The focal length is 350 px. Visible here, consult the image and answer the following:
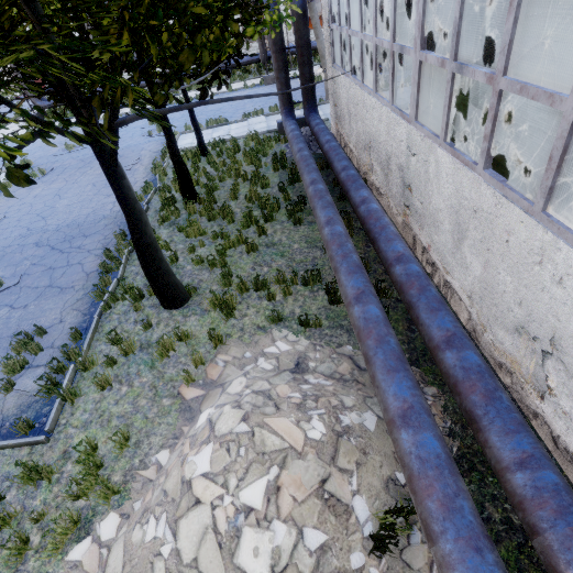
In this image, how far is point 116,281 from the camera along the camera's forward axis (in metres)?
9.55

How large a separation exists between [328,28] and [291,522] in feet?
50.0

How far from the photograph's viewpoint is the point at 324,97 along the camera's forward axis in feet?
69.3

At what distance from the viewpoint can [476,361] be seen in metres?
4.55

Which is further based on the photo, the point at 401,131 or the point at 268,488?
the point at 401,131

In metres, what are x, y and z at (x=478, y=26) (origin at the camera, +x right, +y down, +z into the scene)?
(3.72, -5.01, 6.99)

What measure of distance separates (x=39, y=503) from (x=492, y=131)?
28.3 feet

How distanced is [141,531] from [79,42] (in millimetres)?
5252

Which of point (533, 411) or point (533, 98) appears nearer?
point (533, 98)

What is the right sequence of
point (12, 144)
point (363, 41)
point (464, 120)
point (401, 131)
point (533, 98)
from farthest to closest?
1. point (12, 144)
2. point (363, 41)
3. point (401, 131)
4. point (464, 120)
5. point (533, 98)

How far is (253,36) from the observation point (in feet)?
27.9

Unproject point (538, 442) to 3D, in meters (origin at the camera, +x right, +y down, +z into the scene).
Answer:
(2.70, 1.68, 3.73)

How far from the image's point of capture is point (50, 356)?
25.8 feet

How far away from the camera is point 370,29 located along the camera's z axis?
13899 mm

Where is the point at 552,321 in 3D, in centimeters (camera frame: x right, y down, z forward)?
(323, 43, 428)

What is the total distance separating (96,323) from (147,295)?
136 centimetres

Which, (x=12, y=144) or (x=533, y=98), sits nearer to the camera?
(x=533, y=98)

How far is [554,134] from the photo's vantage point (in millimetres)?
5196

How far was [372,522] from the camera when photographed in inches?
165

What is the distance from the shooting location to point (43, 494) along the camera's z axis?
5.44 meters

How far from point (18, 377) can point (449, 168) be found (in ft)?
31.4

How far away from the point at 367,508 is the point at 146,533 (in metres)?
2.85

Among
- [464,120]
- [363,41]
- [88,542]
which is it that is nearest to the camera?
[88,542]
